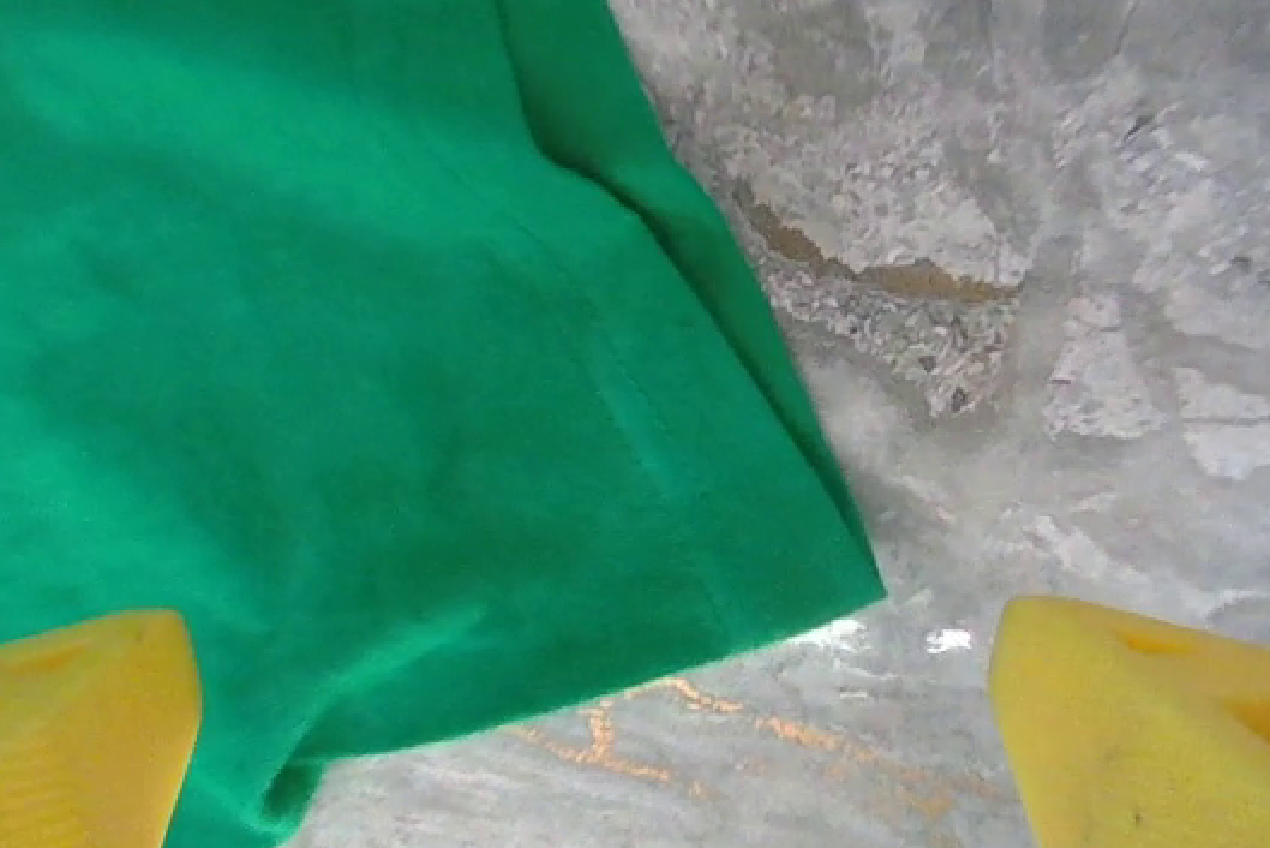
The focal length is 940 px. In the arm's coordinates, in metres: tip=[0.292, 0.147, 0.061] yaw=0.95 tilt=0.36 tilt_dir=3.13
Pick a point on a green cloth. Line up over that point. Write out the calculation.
Green cloth: at (279, 291)
Where the gripper would land: (654, 500)
Offset right in the image ≈ -0.056 m
Offset up in the image ≈ 0.030 m
Image right, in the arm's axes = (cos(yaw), sin(yaw)) = (cos(0.95), sin(0.95)) = (0.582, 0.813)
Image up, in the arm's axes = (-sin(yaw), cos(yaw)) = (-0.813, 0.582)
Move = offset right · image right + offset up · image up = -0.056 · (0.582, 0.813) + 0.030 · (-0.813, 0.582) = (-0.057, -0.028) m
New position = tip + move = (0.292, 0.147) + (-0.057, -0.028) = (0.235, 0.119) m
Length of the move = √((-0.057)² + (-0.028)²) = 0.064 m
Already lined up (within 0.02 m)? 0.064 ≥ 0.02, so no
